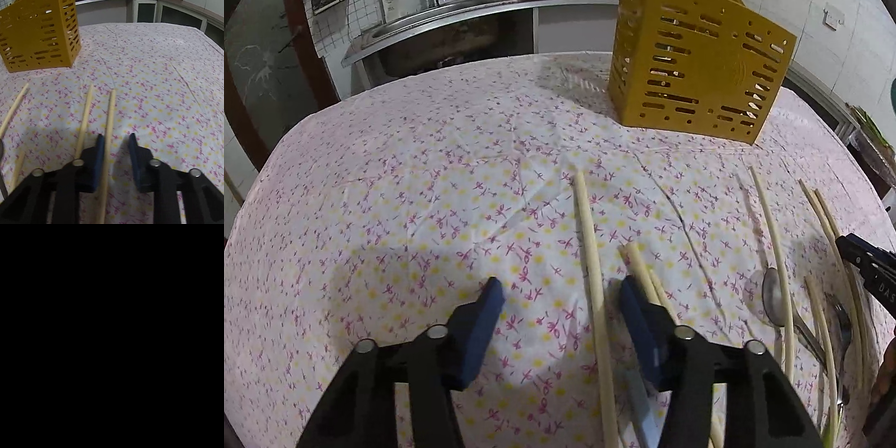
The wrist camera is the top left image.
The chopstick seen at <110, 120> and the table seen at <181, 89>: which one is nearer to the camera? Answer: chopstick
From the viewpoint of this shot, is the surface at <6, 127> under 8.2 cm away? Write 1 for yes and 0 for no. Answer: 0
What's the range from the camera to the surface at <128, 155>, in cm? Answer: 12.1
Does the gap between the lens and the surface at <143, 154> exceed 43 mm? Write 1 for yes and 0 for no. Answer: 1
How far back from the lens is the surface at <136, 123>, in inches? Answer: 5.5
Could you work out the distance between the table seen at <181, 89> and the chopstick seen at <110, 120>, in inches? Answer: 4.2
